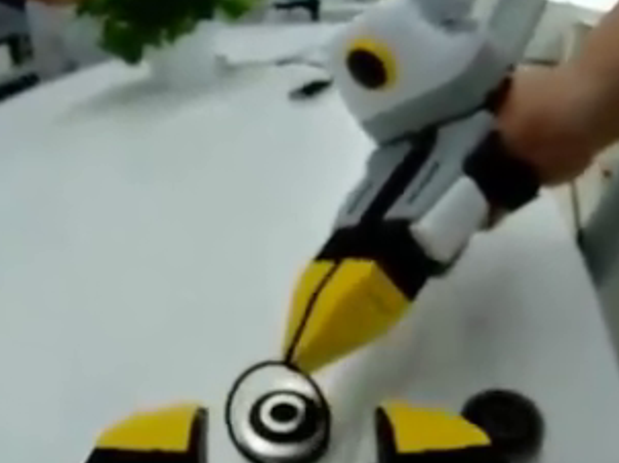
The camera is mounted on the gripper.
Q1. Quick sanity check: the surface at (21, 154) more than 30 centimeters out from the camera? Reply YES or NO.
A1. YES

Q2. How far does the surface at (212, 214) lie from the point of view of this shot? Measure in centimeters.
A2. ~36.8 centimeters

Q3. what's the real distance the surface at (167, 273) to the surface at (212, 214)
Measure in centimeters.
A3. ~8.5 centimeters

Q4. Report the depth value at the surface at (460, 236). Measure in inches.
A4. ~6.3 inches

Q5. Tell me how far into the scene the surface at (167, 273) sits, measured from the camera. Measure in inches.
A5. ~11.7 inches

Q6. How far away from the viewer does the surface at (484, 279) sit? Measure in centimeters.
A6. ~28.0 centimeters

